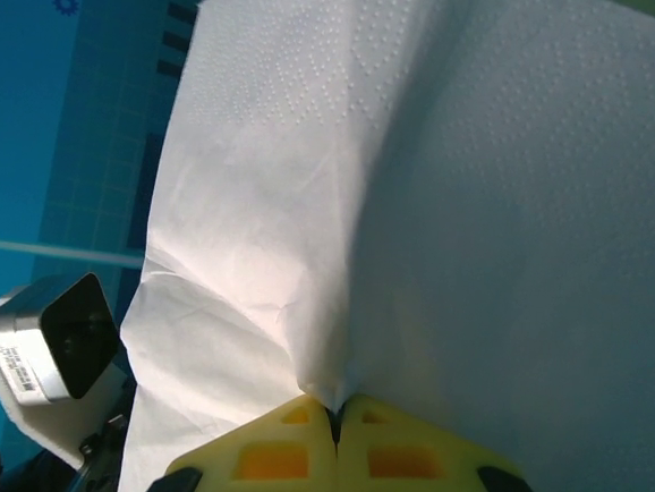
Compute the depth of point [139, 121] in camera coordinates.
a) 26 inches
b) 13 inches
a

Compute the depth of point [65, 357] in camera coordinates.
a) 14 inches
b) 20 inches
c) 7 inches
d) 10 inches
c

Compute the depth of point [8, 9] in camera coordinates.
a) 37 inches
b) 22 inches
b

Compute the depth of point [28, 74] in camera coordinates.
a) 45 inches
b) 23 inches
c) 11 inches
d) 89 inches
b

